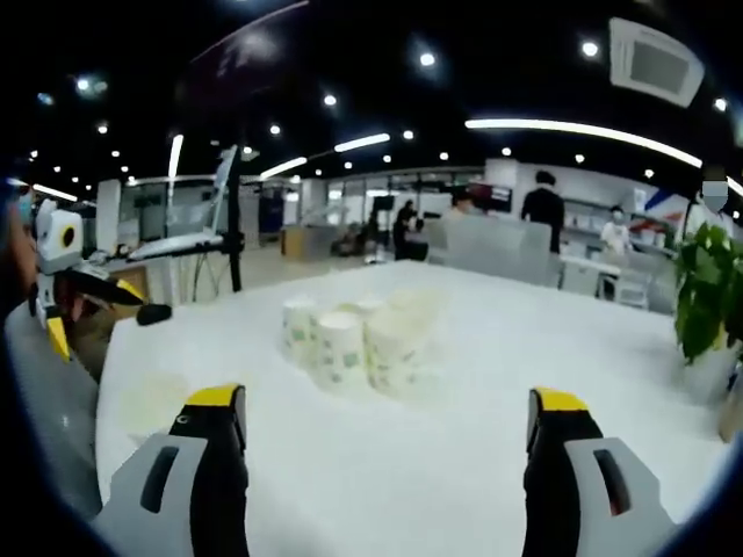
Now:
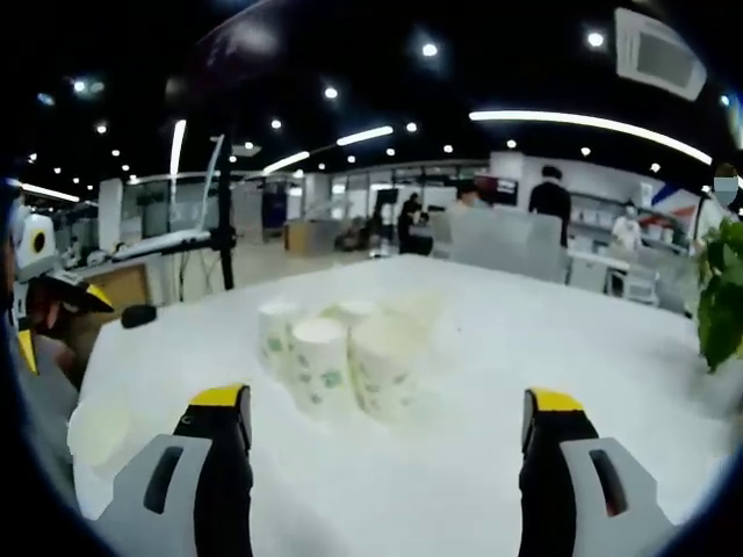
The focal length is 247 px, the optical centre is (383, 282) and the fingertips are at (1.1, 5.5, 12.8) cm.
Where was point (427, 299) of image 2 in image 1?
[427, 299]
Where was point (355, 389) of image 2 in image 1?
[369, 370]
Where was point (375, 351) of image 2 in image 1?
[387, 335]
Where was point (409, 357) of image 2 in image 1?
[413, 352]
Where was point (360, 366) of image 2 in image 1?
[374, 348]
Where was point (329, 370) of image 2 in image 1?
[349, 352]
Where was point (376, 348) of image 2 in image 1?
[388, 334]
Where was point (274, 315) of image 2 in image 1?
[297, 309]
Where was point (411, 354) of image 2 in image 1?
[415, 350]
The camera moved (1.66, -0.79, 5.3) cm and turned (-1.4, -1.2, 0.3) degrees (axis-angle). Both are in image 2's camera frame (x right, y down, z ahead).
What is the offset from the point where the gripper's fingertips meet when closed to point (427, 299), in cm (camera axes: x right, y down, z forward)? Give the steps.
In image 1: (427, 299)
Lens distortion: small
Without the rotation = (427, 299) rotated by (1.4, 1.2, -0.3) degrees = (432, 293)
Disparity in y = 293 - 299 = -6 px, too small to triangulate
Depth: about 31.0 cm
Right of the camera: about 5.7 cm
Down from the camera: about 2.2 cm
From the fingertips = (right, down, depth) - fingertips = (5.7, 2.2, 31.0) - (1.1, 5.5, 12.8) = (4.6, -3.3, 18.2) cm
Between the fingers? no
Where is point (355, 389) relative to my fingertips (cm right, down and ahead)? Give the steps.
In image 1: (369, 370)
Lens distortion: too large to triangulate
Depth: about 21.9 cm
Right of the camera: about -2.6 cm
Down from the camera: about 10.2 cm
From the fingertips = (right, down, depth) - fingertips = (-2.6, 10.2, 21.9) - (1.1, 5.5, 12.8) = (-3.7, 4.7, 9.1) cm
Between the fingers? no
